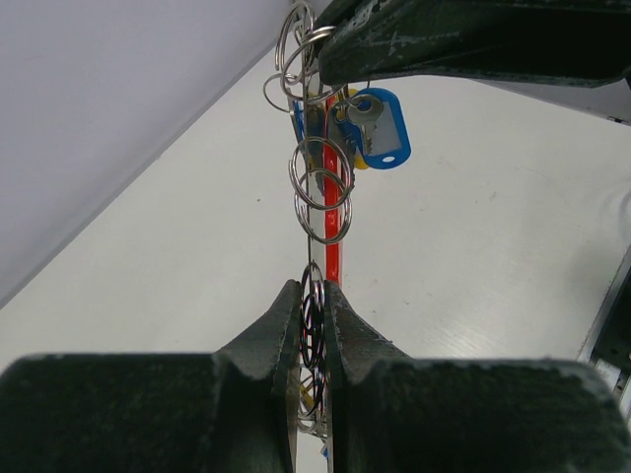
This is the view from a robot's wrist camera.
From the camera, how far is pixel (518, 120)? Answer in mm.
Approx. 592 mm
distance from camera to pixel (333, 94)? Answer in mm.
Approx. 113 mm
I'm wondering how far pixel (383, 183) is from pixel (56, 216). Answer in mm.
Approx. 538 mm
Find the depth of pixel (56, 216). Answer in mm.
Approx. 637 mm
